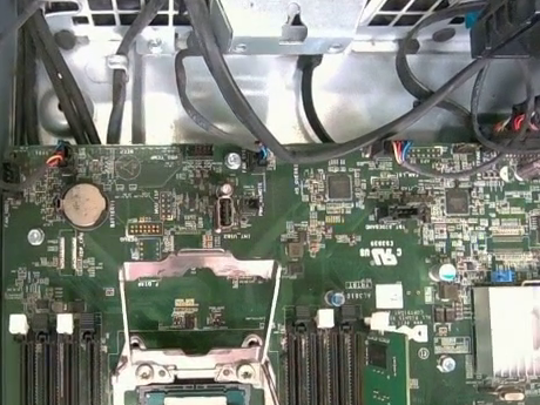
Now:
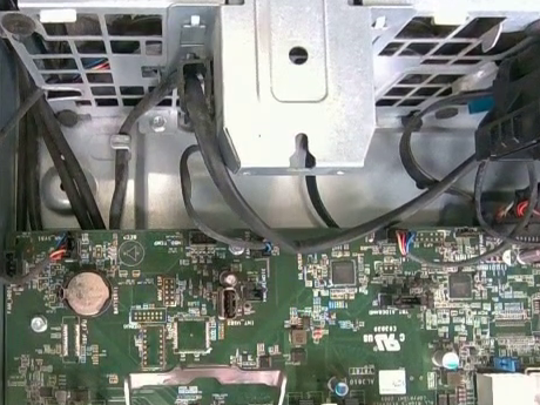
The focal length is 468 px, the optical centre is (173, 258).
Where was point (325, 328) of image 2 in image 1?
[322, 242]
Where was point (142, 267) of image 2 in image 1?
[139, 180]
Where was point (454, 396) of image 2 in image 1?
[451, 310]
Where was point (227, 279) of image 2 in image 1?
[223, 189]
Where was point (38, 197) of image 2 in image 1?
[35, 118]
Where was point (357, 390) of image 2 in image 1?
[354, 303]
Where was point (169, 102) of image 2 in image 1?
[166, 19]
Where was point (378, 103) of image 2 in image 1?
[374, 21]
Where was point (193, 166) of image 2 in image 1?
[189, 86]
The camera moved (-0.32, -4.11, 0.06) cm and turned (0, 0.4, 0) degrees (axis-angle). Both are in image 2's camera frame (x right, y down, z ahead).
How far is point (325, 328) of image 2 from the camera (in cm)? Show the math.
Same point in image 1: (322, 242)
Lens distortion: small
Corrected for the turn = (322, 242) rotated by (0, -0.4, 0) degrees = (318, 242)
Shift in y = 242 - 328 = -86 px
Pixels from centre = 242 - 258 = -16 px
Depth = (focal length × move down - pixels from centre × move ahead) / shift = (468 × (-4.11) - (-16) × 0.06) / (-86) = (-1923.48 - (-0.96)) / (-86) = -1922.52 / (-86) = 22.4 cm
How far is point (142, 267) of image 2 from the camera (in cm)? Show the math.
Same point in image 1: (139, 180)
Lens distortion: small
Corrected for the turn = (139, 180) rotated by (0, -0.4, 0) degrees = (136, 180)
Shift in y = 180 - 267 = -87 px
Pixels from centre = 180 - 258 = -78 px
Depth = (focal length × move down - pixels from centre × move ahead) / shift = (468 × (-4.11) - (-78) × 0.06) / (-87) = (-1923.48 - (-4.68)) / (-87) = -1918.8 / (-87) = 22.1 cm
